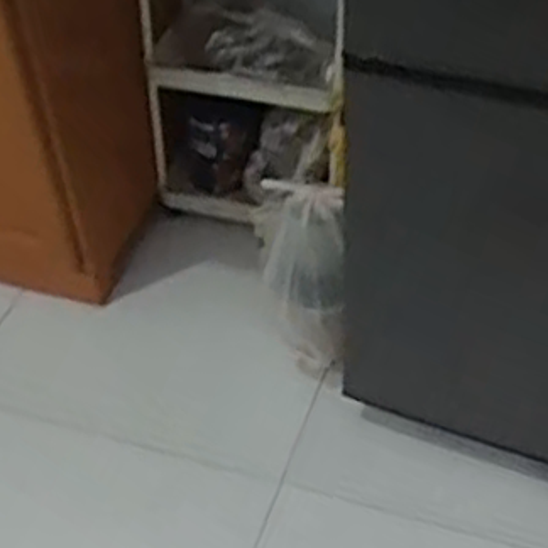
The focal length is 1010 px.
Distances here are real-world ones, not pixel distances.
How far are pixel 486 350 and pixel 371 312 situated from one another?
17.5 cm

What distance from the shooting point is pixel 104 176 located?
5.956 feet

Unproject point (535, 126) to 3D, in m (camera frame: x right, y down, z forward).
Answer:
(0.286, -0.162, 1.128)

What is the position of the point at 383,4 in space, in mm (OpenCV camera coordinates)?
(113, -279, 1062)

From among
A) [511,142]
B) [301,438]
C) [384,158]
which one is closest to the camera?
[511,142]

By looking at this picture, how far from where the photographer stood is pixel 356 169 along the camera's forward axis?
4.427ft

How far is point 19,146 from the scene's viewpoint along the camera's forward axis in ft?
5.42

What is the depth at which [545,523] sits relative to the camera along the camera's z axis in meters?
1.47

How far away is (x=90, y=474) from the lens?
1.64m

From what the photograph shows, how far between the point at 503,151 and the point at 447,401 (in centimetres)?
46.1

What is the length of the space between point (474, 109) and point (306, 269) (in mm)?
522

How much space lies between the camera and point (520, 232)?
126.1 cm

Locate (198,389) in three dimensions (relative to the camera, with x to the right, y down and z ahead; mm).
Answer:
(-126, 194, 1681)

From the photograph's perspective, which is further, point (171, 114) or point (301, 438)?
point (171, 114)

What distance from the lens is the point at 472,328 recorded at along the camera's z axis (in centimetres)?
140.9

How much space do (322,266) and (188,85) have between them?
461mm

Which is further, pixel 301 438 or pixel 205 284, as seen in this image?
pixel 205 284

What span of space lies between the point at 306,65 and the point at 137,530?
2.788 ft

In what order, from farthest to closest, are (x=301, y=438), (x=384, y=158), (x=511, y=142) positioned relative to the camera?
(x=301, y=438) → (x=384, y=158) → (x=511, y=142)

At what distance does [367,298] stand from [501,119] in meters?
0.40

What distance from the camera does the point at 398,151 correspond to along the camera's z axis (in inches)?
50.04

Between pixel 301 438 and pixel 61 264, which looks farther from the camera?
pixel 61 264

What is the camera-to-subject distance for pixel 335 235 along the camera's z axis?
1569 millimetres
